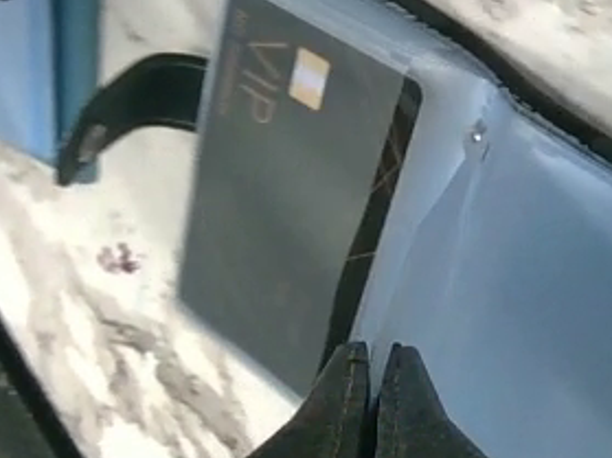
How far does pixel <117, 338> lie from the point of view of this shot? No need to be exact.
about 30 centimeters
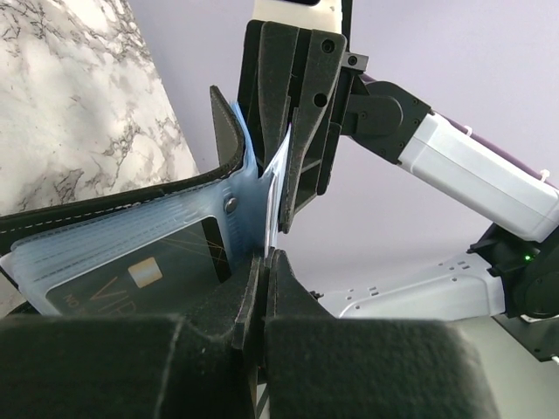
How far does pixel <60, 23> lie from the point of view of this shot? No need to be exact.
about 29 centimeters
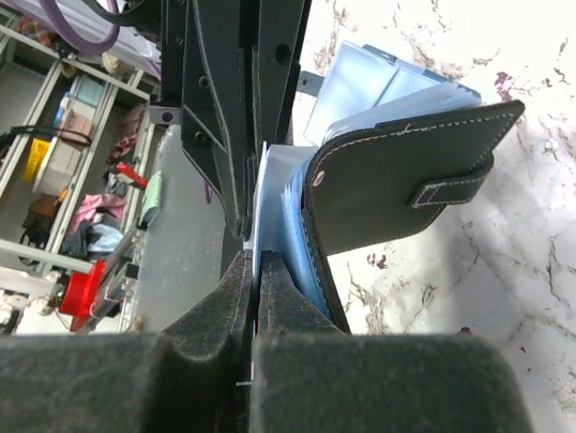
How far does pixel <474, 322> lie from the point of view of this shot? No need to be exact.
about 22 centimeters
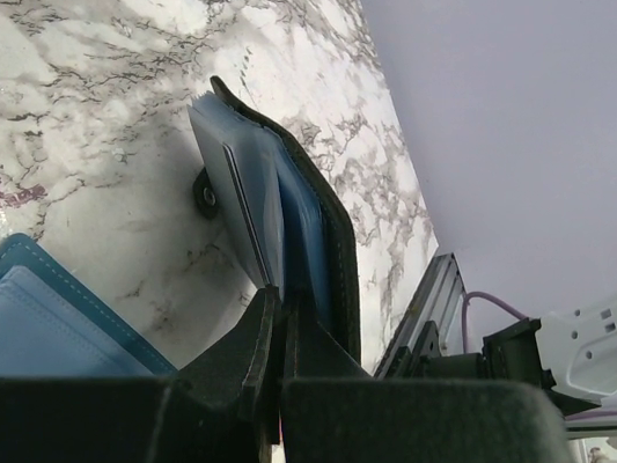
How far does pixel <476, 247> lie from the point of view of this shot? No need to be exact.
about 70 centimeters
